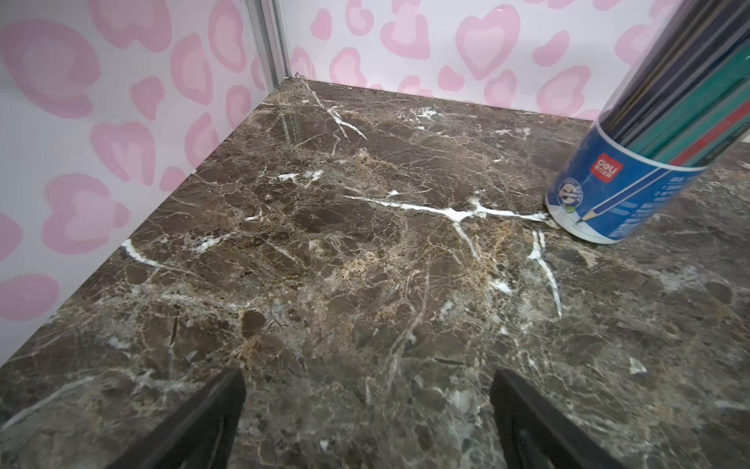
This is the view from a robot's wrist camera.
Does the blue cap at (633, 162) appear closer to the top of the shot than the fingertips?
yes

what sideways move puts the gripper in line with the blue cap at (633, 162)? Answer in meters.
0.169 right

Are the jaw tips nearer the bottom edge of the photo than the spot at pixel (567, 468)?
no

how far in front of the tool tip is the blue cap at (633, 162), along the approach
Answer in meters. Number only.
0.105

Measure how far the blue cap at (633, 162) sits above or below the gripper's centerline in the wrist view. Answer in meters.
0.051 up

